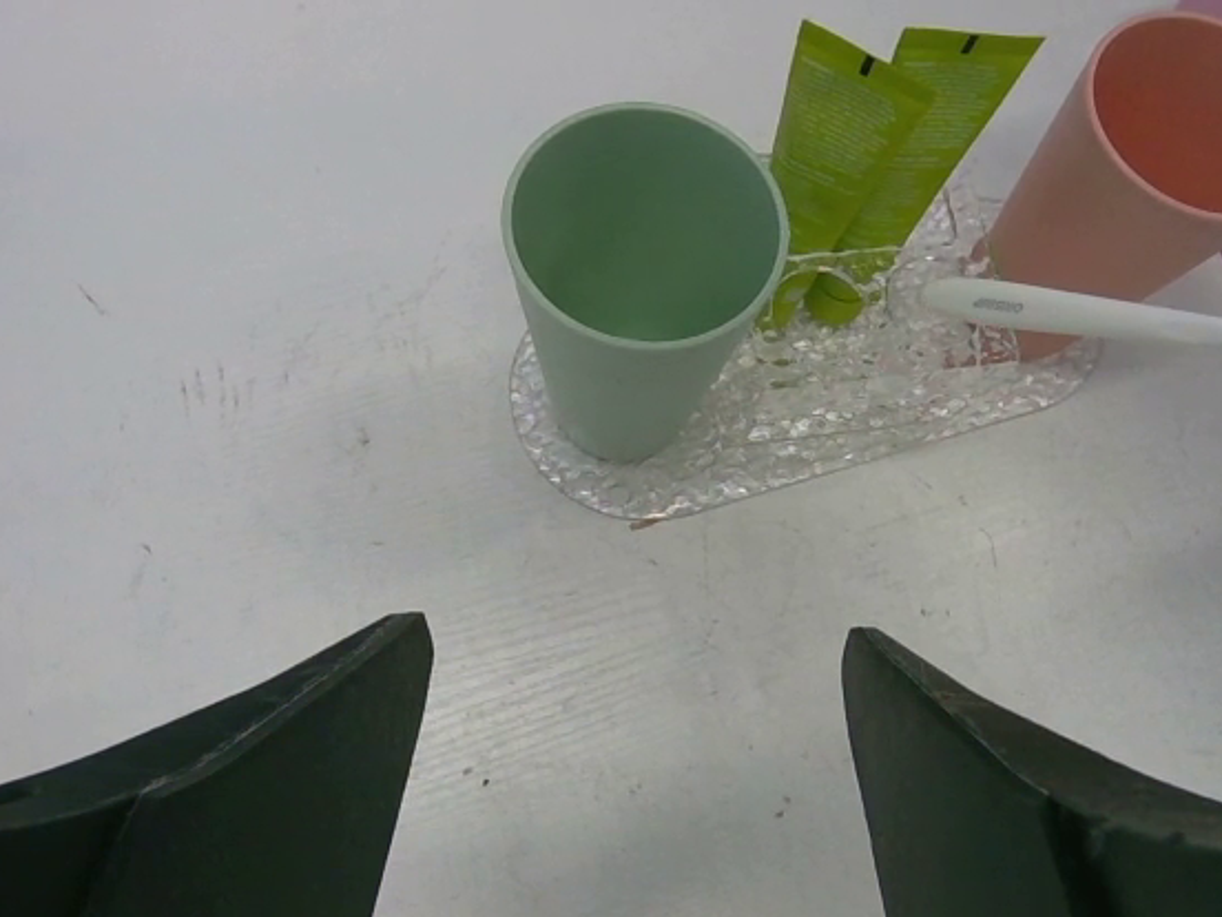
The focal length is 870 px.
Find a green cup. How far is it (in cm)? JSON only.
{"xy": [645, 215], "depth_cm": 31.5}
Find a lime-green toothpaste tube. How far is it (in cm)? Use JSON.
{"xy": [968, 67], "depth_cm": 27.4}
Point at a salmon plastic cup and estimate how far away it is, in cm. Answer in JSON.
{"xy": [1181, 142], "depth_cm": 34.6}
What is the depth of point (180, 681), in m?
0.338
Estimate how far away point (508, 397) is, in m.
0.383
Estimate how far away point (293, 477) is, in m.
0.363
